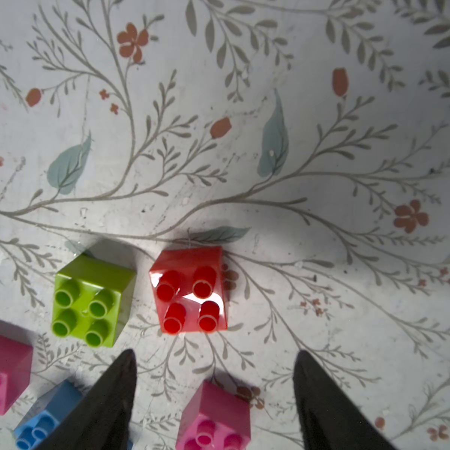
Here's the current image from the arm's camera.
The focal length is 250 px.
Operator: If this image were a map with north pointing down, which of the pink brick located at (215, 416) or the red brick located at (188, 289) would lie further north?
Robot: The pink brick.
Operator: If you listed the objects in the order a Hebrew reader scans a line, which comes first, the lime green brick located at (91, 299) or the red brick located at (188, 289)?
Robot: The red brick.
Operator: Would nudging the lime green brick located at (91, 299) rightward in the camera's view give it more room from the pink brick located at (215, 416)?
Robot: No.
